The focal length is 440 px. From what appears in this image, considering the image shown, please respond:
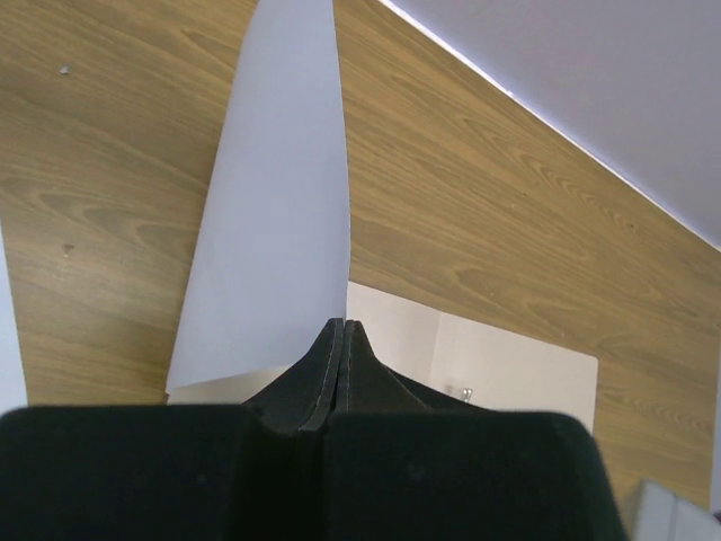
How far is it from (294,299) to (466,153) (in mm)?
367

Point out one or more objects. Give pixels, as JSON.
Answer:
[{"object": "white sheet", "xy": [282, 214]}]

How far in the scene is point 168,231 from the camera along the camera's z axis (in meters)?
0.34

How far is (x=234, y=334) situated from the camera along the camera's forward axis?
0.780 ft

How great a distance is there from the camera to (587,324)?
558mm

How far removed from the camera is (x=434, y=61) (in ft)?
1.57

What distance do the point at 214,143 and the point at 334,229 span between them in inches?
9.59

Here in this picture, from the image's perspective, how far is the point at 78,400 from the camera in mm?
300

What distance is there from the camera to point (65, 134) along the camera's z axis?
31.1 cm

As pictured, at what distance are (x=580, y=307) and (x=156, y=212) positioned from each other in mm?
494

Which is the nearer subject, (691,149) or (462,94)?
(462,94)

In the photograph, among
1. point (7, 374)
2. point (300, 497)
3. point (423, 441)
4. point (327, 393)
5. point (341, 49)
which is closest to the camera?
point (423, 441)

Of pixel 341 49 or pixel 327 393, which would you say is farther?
pixel 341 49

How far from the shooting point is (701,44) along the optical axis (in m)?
0.41

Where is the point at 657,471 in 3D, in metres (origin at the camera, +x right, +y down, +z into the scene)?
(0.405, 0.269, 0.600)

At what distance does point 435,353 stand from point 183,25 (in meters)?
0.37

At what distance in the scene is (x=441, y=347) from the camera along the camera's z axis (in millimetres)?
447

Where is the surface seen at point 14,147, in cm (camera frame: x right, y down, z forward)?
(-23.7, -8.7, 29.6)
